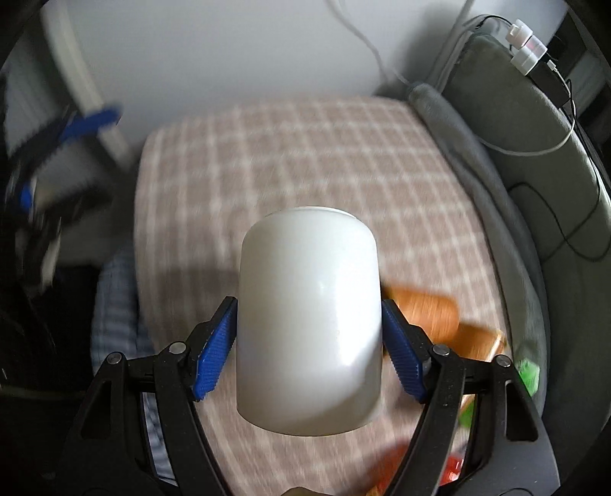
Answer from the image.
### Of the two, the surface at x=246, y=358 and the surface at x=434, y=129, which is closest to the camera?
surface at x=246, y=358

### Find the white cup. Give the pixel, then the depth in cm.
x=310, y=321, 7.8 cm

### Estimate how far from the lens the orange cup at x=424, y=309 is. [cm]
16.1

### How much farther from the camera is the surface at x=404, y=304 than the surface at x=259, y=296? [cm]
6.9

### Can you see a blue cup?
nope

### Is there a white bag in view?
nope

